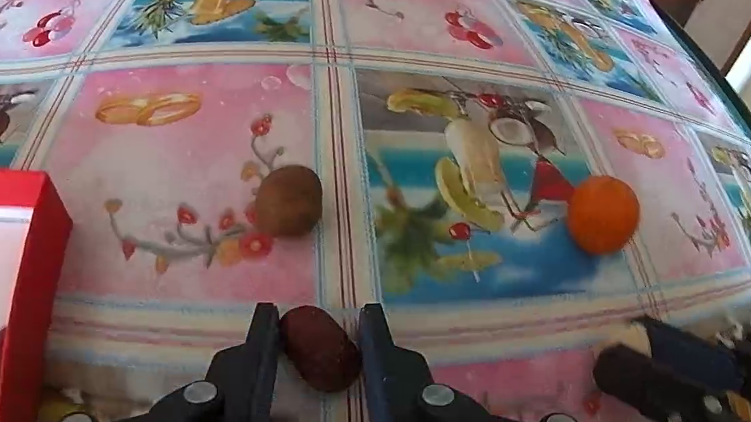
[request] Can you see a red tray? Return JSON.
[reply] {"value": true}
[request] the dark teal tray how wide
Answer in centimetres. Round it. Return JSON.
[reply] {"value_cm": null}
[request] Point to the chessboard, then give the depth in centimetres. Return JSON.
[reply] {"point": null, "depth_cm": null}
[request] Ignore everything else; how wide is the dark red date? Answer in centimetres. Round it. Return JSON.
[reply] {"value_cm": 2}
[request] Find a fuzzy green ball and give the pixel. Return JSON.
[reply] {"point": null}
